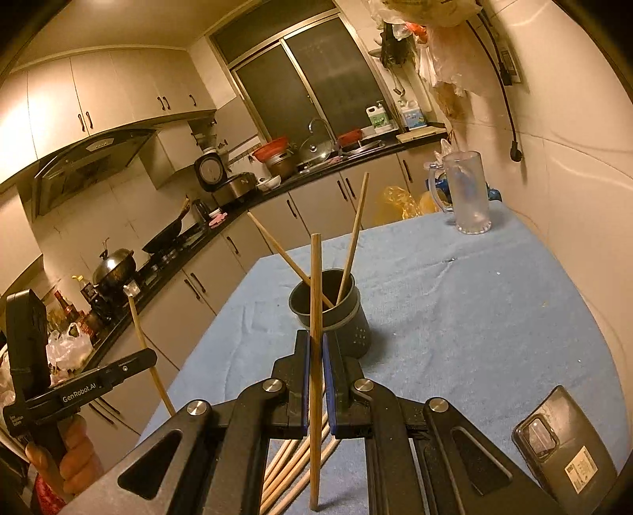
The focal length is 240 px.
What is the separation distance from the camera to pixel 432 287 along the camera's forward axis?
13.39 inches

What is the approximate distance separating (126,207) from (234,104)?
1263mm

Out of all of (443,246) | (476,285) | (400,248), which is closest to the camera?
(476,285)

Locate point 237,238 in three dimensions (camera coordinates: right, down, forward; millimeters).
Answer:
(-487, -234, 1549)

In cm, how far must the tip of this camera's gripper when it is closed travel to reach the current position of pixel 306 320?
13.8

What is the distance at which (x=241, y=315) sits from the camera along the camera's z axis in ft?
1.688

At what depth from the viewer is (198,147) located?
1612mm

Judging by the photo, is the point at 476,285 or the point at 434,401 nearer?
the point at 434,401

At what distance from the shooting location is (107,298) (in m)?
0.914

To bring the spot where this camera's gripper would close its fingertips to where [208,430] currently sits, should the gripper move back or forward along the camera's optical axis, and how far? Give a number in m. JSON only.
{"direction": "back", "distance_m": 0.069}

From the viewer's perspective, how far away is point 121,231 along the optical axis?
4.046 feet

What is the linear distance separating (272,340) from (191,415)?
0.349 m

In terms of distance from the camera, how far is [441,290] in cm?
32.6

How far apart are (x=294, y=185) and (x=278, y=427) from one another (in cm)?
157.5

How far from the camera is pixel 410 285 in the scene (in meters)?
0.367

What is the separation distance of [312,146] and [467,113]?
141.3cm

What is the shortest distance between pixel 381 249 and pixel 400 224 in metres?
0.111

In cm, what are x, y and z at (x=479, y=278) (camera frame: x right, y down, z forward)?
(25.4, 0.7, 30.4)

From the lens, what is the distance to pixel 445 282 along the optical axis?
0.334 m

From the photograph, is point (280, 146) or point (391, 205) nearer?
point (391, 205)

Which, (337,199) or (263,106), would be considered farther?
(263,106)

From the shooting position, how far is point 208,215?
178.4 centimetres

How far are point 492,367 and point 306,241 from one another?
5.236 ft

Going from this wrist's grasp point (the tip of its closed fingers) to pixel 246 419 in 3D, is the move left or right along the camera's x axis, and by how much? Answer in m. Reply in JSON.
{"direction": "left", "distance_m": 0.021}

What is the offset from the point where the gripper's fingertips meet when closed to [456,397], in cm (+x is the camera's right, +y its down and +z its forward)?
(14.8, 9.1, 6.3)

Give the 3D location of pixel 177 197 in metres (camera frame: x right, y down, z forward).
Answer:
(-1.090, -0.619, 1.705)

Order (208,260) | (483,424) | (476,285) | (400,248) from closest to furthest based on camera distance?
(483,424) < (476,285) < (400,248) < (208,260)
